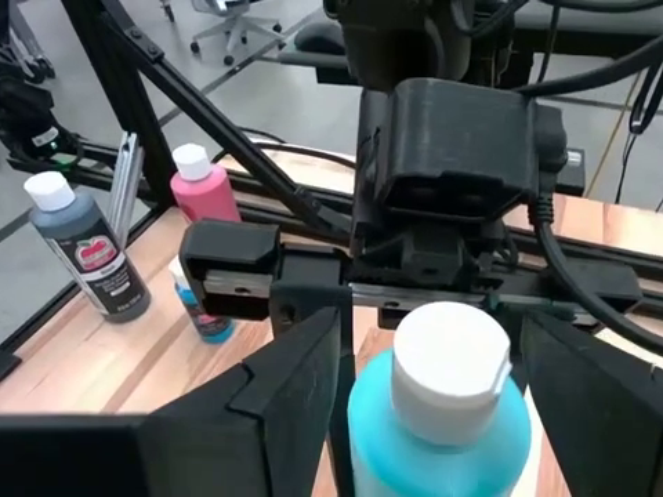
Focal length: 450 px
Q1. With a close-up lens at one fixed working distance, which of the white cap at <452, 366> or the paint bottle at <68, 221> would take less scanning to image completely?
A1. the white cap

Q2. If a spotlight sweeping sideways lit the paint bottle at <68, 221> first and then the white cap at <452, 366>, which way was it moving, left or right?
A2. right

Q3. Which way should I slide the picture under the crop box to centre the paint bottle at <68, 221>, right or left?
A3. right

Q4. Going from the top of the image toward the bottom, which do you get to later: the white cap at <452, 366> or the paint bottle at <68, 221>?
A4. the white cap

Q5. A snug case is made for the paint bottle at <68, 221> and another for the white cap at <452, 366>. Which case should the gripper reach for to store the white cap at <452, 366>, the bigger box or the smaller box?
A5. the smaller box

Q6. In a depth map coloured red for near and blue for far, would the paint bottle at <68, 221> be bluer than the white cap at <452, 366>?
A6. yes

